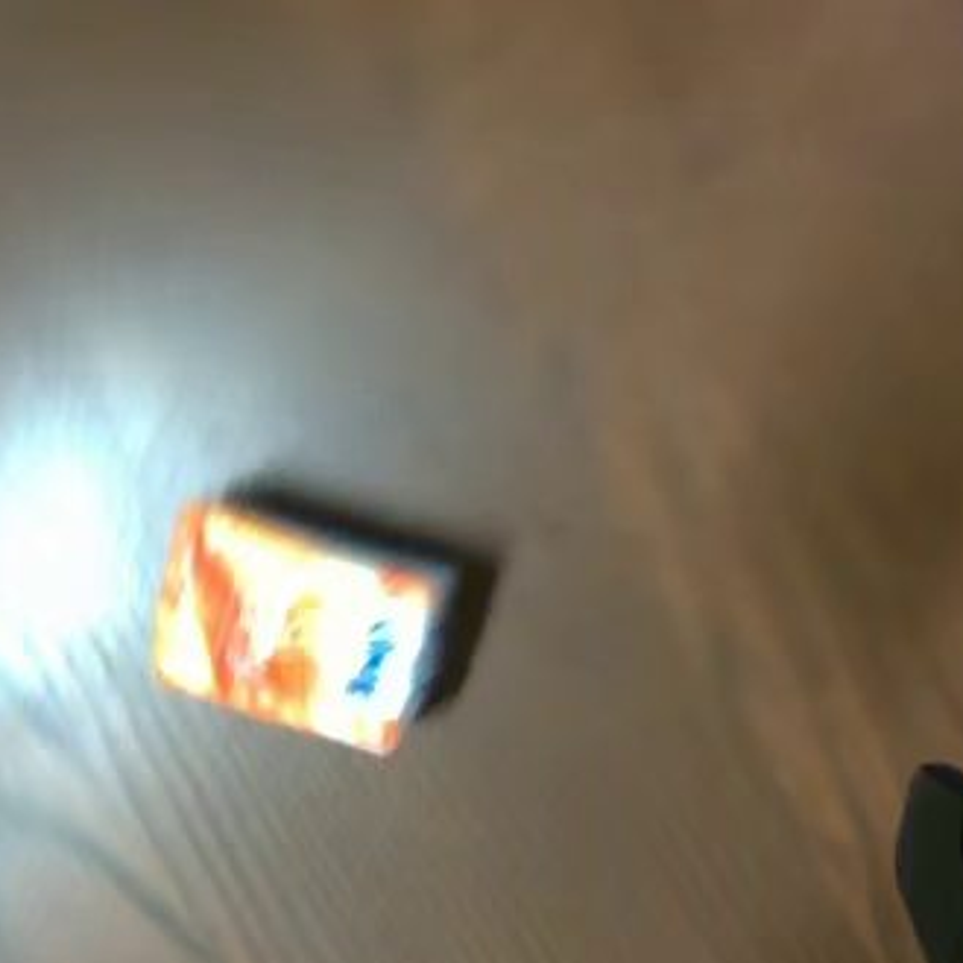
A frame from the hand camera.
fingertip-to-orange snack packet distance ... 16.2 cm
